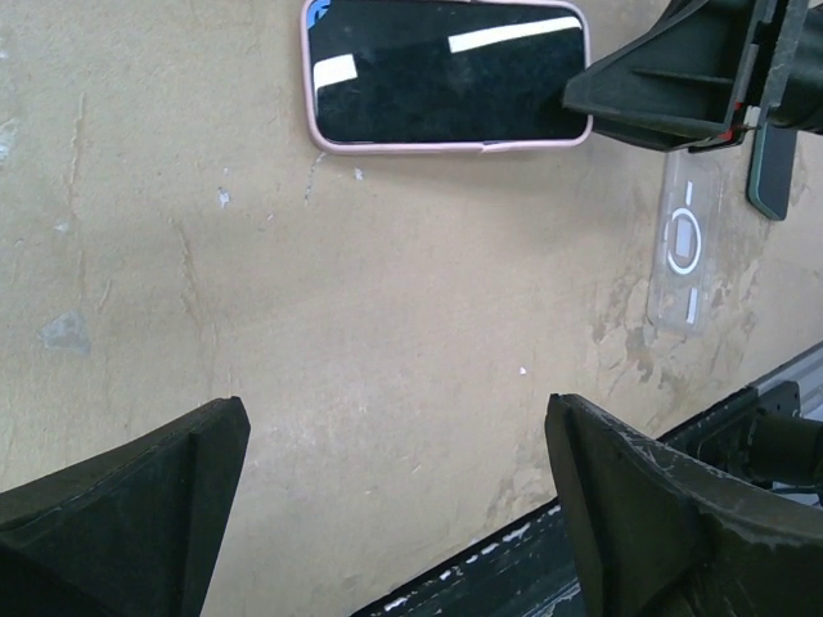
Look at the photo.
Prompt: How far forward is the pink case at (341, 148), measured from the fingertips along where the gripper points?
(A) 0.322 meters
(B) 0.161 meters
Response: (B)

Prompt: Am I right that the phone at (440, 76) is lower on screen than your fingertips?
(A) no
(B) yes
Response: (A)

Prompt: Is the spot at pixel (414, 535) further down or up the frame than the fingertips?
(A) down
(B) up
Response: (A)

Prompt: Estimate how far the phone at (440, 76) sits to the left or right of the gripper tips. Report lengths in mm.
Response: Right: 14 millimeters

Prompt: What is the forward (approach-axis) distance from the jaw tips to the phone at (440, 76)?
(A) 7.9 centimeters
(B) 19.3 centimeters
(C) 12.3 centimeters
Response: (B)

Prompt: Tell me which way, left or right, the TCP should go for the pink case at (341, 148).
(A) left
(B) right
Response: (A)

